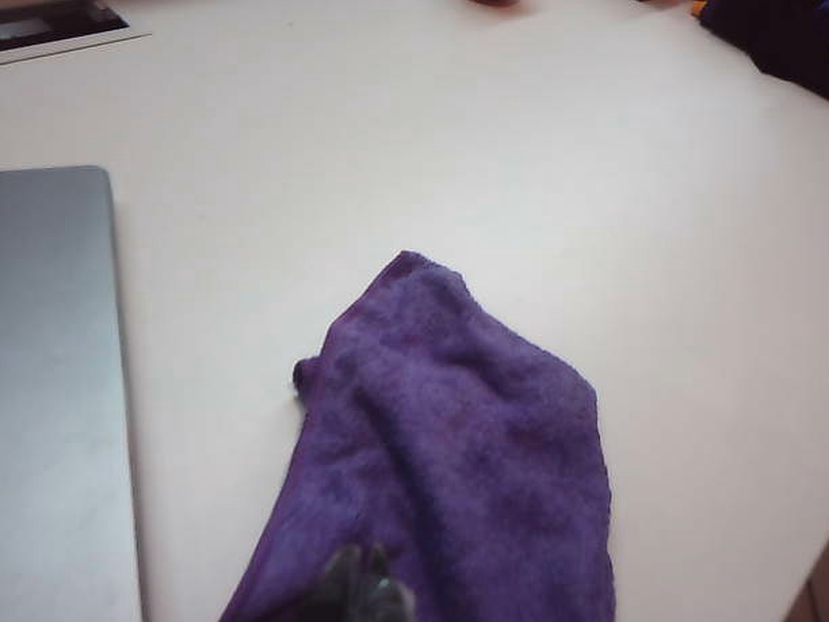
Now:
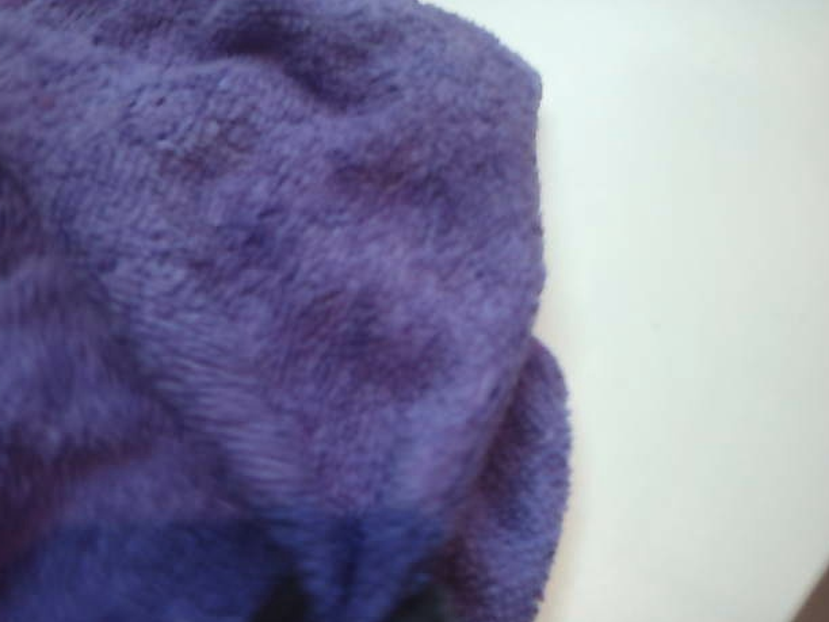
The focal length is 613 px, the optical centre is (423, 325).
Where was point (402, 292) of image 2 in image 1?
[549, 496]
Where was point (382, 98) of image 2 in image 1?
[530, 399]
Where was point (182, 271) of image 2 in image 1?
[456, 476]
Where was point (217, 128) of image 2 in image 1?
[460, 407]
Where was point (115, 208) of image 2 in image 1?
[427, 444]
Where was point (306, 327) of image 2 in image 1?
[511, 507]
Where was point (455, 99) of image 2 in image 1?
[567, 406]
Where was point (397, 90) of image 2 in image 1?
[539, 397]
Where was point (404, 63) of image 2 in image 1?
[542, 385]
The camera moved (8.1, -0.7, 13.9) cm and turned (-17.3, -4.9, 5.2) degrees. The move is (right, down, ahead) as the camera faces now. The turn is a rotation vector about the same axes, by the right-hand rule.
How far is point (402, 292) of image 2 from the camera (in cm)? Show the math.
In image 1: (549, 496)
Lens distortion: small
Without the rotation = (549, 496) rotated by (17.3, 4.9, -5.2) degrees = (606, 294)
Parallax in x = 606 - 402 = 204 px
Pixels from centre = 606 - 423 = 183 px
Depth = (focal length × move right - pixels from centre × move ahead) / parallax = (613 × 8.1 - 183 × 13.9) / 204 = (4965.3 - 2543.7) / 204 = 2421.6 / 204 = 11.9 cm
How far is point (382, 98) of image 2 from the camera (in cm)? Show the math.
In image 1: (530, 399)
Lens distortion: small
Without the rotation = (530, 399) rotated by (17.3, 4.9, -5.2) degrees = (585, 199)
Parallax in x = 585 - 382 = 203 px
Pixels from centre = 585 - 423 = 162 px
Depth = (focal length × move right - pixels from centre × move ahead) / parallax = (613 × 8.1 - 162 × 13.9) / 203 = (4965.3 - 2251.8) / 203 = 2713.5 / 203 = 13.4 cm
